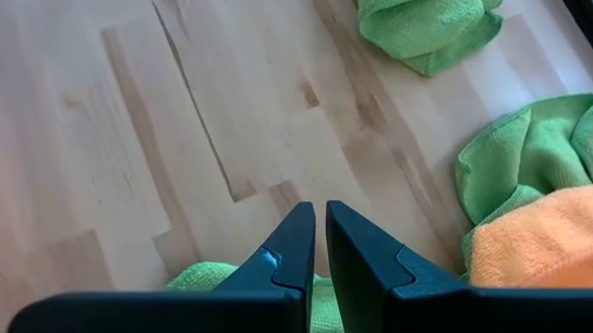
spatial distance the surface at 484,131 to the green scrap at 323,309 (cm) = 18
spatial distance the surface at 112,206 to the surface at 491,193 (cm) = 26
spatial distance the surface at 427,180 to the surface at 555,236 (cm) = 9
